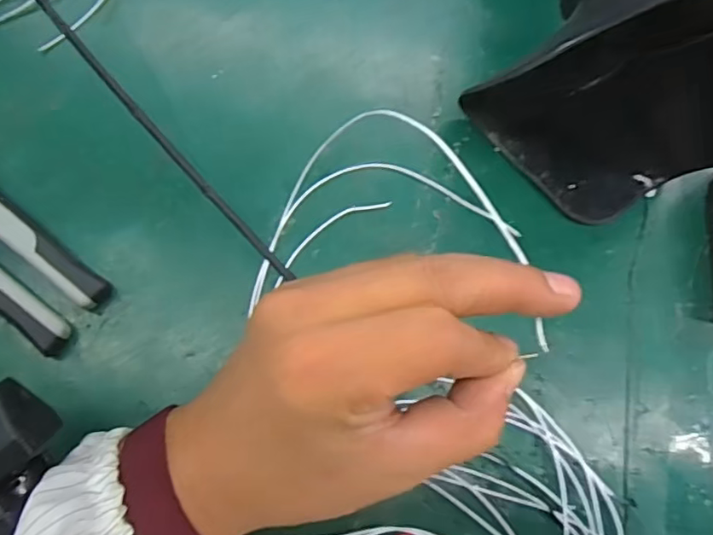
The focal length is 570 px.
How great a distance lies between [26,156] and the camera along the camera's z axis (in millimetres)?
290

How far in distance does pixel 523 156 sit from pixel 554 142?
1.8cm

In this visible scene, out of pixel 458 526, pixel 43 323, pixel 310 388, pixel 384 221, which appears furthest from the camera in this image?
pixel 384 221

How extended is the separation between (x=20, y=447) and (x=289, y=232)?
167mm

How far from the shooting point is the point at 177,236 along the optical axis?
0.989 feet

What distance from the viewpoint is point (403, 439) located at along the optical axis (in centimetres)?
18.7

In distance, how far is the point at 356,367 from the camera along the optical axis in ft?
0.53

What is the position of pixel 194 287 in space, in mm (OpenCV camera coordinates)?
(-88, 11, 297)

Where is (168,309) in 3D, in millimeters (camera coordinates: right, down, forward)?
(-100, 22, 289)

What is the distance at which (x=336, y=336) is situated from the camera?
0.543 feet

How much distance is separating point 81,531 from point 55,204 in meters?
0.18

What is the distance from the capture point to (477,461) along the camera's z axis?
30.3cm

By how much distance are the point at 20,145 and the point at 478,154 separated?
0.26 m

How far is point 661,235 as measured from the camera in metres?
0.35

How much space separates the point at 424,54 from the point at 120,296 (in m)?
0.23

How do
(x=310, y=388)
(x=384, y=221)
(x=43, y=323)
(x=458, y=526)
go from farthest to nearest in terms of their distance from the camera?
(x=384, y=221) → (x=458, y=526) → (x=43, y=323) → (x=310, y=388)

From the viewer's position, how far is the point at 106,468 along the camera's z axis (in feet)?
0.67

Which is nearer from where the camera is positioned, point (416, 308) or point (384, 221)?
point (416, 308)

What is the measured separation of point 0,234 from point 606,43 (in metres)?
0.33

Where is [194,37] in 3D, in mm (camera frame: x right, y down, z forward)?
(-101, -144, 335)

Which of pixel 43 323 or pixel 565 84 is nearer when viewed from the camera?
pixel 43 323

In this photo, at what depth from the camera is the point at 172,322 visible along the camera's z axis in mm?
289

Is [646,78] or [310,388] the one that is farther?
[646,78]
